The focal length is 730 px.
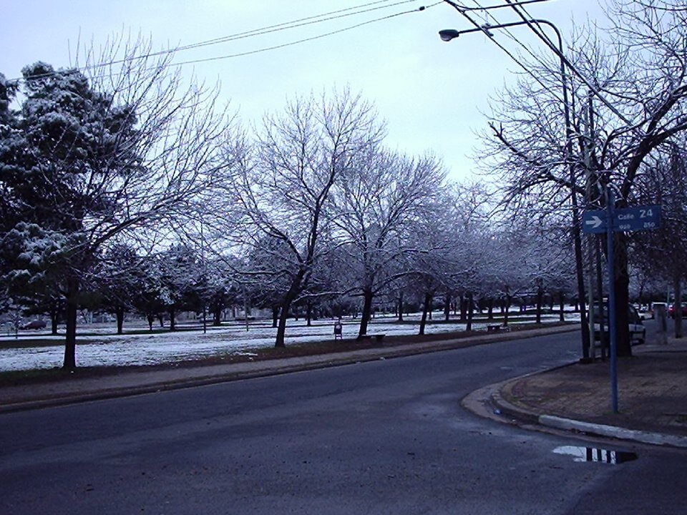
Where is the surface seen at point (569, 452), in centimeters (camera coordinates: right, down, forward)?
(285, 246, 920)

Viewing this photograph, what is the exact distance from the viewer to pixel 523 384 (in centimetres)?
1570

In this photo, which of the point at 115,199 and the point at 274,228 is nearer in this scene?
the point at 115,199

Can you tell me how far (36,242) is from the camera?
54.0 feet

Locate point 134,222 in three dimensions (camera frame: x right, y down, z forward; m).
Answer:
(-5.32, -0.90, 18.55)

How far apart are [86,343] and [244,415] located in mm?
30788

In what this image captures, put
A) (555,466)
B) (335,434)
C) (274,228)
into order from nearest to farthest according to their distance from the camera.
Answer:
1. (555,466)
2. (335,434)
3. (274,228)

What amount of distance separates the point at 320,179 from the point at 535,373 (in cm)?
1458

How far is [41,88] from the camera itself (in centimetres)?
1905

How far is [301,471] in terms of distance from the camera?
8.24 meters

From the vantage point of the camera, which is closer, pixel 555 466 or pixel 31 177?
pixel 555 466

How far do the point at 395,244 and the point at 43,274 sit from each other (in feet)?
61.3

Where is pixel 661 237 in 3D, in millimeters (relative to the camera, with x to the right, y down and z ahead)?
(7714, -495, 17641)

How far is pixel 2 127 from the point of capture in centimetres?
1830

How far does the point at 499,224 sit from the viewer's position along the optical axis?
67.9 feet

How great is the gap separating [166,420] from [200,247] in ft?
30.0

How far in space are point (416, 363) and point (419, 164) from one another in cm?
1227

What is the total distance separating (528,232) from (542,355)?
6.03 m

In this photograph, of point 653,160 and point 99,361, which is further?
point 99,361

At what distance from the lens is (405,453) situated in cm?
924

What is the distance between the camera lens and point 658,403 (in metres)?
12.2

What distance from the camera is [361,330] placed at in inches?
1341

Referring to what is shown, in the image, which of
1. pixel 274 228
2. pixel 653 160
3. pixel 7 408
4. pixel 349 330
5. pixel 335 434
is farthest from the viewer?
pixel 349 330
